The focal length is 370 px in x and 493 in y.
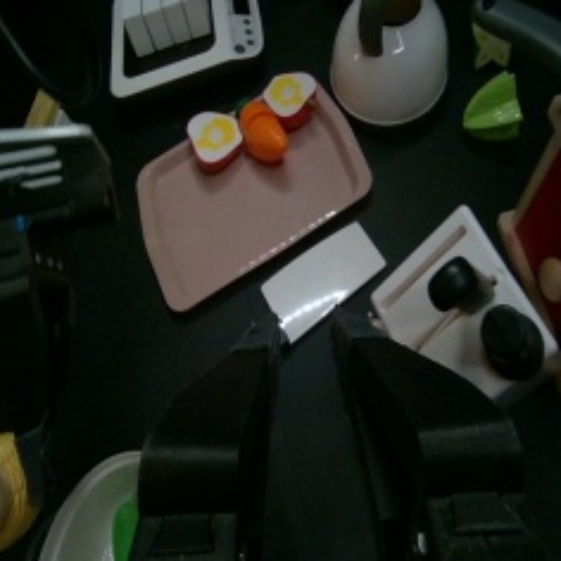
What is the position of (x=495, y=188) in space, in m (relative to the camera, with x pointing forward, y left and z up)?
(0.350, -0.206, 0.066)

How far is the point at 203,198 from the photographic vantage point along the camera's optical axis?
0.390 metres

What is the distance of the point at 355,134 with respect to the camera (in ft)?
1.312

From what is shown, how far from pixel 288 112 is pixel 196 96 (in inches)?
5.36

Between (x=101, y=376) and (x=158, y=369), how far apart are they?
0.054 m

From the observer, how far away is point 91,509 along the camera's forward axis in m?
0.259

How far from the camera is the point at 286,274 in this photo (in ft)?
1.122

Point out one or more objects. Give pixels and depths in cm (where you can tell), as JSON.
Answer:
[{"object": "white stove block", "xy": [471, 314]}, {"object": "white keyed toy", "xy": [186, 29], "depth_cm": 46.2}, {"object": "pot", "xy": [67, 517], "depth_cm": 25.1}, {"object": "green leaf", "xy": [493, 105], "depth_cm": 35.1}, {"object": "pink tray", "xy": [224, 219], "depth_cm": 37.6}, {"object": "white kettle", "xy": [393, 48], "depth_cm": 34.9}]

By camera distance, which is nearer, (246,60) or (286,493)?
(286,493)

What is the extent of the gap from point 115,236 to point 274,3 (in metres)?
0.317

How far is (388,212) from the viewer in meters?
0.357

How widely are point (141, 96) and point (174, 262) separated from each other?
0.171 meters

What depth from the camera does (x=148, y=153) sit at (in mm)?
434

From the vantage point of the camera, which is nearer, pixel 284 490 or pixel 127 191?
pixel 284 490

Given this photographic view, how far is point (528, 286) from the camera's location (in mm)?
304

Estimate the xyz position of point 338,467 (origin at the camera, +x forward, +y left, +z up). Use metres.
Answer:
(0.278, -0.044, -0.105)

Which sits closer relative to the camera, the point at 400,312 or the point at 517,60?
the point at 400,312

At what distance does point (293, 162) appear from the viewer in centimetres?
39.0
